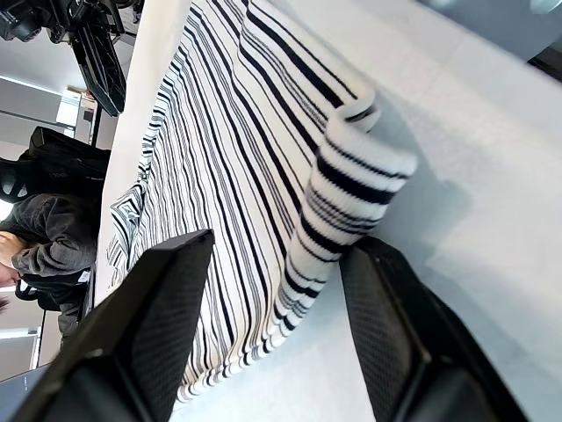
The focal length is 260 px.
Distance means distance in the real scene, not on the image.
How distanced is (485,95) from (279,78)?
9.0cm

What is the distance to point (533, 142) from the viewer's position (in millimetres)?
66

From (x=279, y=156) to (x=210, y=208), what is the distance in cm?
7.8

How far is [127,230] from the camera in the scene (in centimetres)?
36.1

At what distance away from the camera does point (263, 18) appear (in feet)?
0.490

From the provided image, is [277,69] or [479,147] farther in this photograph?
[277,69]

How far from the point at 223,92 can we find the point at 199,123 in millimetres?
43

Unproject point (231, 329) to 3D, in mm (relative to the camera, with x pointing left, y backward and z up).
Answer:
(27, -141, -54)

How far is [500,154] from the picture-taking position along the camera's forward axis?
71mm

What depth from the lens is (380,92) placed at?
96 mm

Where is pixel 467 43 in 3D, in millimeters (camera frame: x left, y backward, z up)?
(-55, -78, 54)

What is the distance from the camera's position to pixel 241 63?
0.554ft

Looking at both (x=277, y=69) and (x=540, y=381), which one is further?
(x=277, y=69)

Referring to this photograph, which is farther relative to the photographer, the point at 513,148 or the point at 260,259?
the point at 260,259

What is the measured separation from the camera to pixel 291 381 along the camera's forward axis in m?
0.109

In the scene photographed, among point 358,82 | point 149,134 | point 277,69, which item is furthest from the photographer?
point 149,134

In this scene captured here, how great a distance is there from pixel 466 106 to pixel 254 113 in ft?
0.341

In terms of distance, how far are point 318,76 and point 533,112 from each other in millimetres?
76

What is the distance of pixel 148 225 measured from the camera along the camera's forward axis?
30.8cm

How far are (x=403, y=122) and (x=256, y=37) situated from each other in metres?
0.112

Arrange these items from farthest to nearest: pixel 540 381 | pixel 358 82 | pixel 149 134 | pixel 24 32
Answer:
1. pixel 149 134
2. pixel 24 32
3. pixel 358 82
4. pixel 540 381

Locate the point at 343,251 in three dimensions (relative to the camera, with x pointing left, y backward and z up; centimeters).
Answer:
(-1.9, -8.3, -0.8)

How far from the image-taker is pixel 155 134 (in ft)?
1.082
